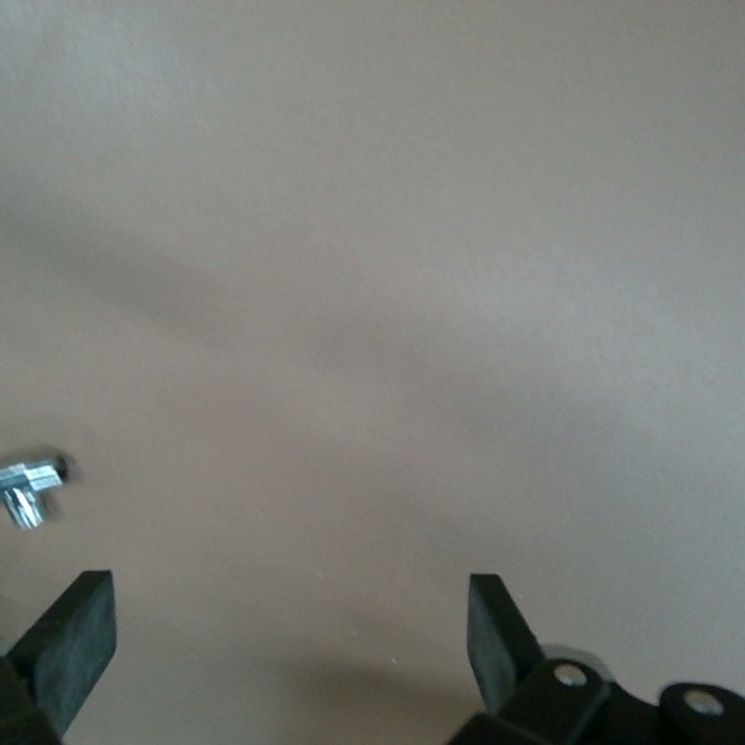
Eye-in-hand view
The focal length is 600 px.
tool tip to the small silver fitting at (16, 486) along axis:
7.1 inches
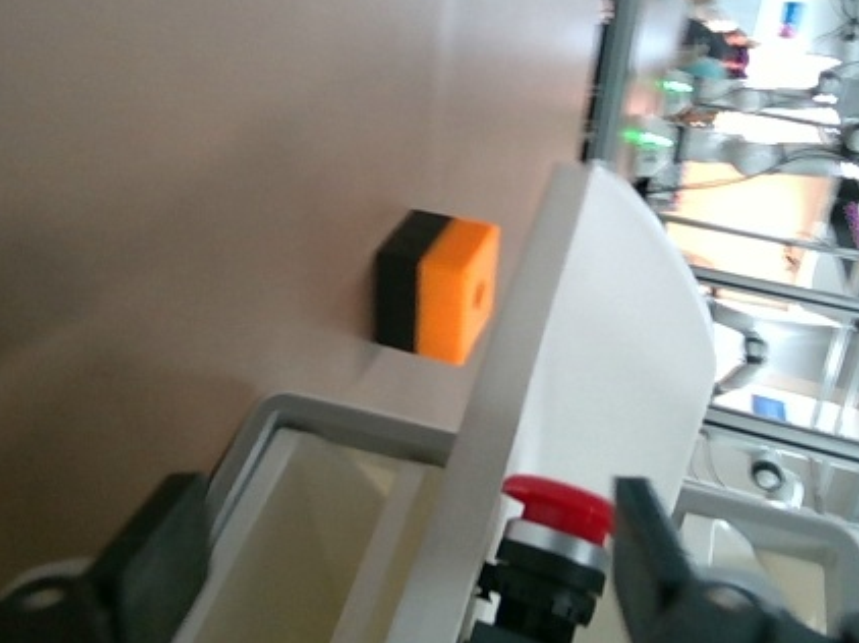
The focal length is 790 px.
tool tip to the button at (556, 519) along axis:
1.2 inches
